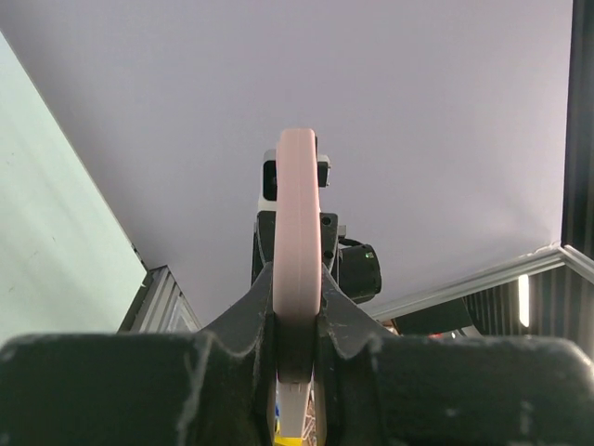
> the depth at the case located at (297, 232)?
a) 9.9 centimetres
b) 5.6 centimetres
a
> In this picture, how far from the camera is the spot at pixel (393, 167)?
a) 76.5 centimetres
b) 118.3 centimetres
a
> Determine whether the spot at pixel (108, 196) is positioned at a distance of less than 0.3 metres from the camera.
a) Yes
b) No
b
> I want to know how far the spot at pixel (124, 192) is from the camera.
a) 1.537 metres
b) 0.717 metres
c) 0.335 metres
b
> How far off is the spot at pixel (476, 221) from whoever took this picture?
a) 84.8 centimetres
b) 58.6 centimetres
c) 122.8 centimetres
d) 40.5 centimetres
a
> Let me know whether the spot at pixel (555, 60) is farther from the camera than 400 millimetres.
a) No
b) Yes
b
